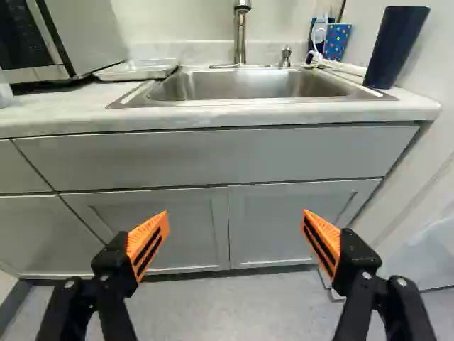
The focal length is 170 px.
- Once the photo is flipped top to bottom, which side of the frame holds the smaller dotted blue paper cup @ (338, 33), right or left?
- Right.
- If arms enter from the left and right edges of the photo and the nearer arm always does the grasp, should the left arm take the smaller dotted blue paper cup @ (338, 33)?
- No.
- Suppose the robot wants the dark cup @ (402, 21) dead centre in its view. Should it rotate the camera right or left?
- Right.
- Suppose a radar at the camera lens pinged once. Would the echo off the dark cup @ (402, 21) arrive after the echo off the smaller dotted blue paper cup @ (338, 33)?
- No.
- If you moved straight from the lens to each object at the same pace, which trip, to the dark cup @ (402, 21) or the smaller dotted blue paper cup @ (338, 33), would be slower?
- The smaller dotted blue paper cup.
